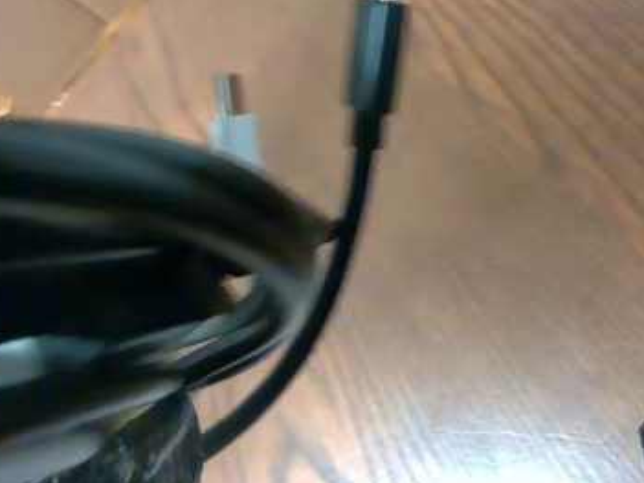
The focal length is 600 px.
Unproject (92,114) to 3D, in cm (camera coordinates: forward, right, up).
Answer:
(78.8, -28.2, 15.9)

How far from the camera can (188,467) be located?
0.100 meters

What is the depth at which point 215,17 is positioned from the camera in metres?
0.669

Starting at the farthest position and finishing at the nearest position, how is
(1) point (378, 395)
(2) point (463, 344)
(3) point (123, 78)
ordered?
(3) point (123, 78), (1) point (378, 395), (2) point (463, 344)

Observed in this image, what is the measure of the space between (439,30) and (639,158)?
0.623ft

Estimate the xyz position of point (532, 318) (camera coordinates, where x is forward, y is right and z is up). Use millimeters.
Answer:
(282, 104, -38)

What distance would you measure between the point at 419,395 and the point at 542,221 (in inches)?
4.39

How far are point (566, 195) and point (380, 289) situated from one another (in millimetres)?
121

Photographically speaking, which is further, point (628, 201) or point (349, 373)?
point (349, 373)

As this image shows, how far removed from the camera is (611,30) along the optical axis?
314 mm

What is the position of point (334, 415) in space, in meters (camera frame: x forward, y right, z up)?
(0.342, 0.009, -0.099)

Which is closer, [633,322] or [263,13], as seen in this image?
[633,322]

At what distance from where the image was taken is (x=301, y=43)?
52.7 cm

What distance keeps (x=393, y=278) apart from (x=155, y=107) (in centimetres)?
42.3

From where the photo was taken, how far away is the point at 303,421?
355 mm

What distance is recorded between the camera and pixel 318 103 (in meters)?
0.474

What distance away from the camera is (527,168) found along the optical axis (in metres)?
0.317

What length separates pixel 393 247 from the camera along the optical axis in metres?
0.361

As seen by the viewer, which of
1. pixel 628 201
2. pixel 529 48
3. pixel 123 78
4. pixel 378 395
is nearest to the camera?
pixel 628 201

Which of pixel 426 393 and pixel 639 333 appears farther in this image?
pixel 426 393

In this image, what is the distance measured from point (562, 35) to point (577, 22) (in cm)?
1.1

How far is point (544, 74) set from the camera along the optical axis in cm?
33.4

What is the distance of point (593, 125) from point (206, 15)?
508 millimetres
